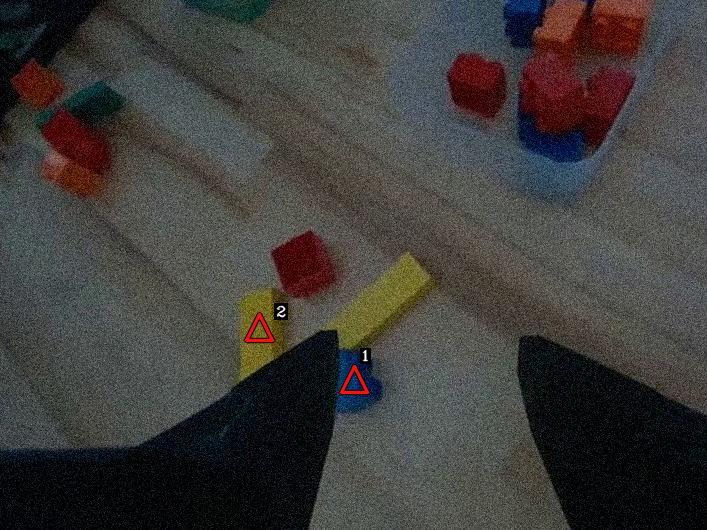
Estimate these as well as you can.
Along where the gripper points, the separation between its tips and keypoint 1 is thirteen centimetres.
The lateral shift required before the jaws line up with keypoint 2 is ten centimetres to the left.
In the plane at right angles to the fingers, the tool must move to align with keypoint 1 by three centimetres to the left and ten centimetres down.
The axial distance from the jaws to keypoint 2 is eighteen centimetres.
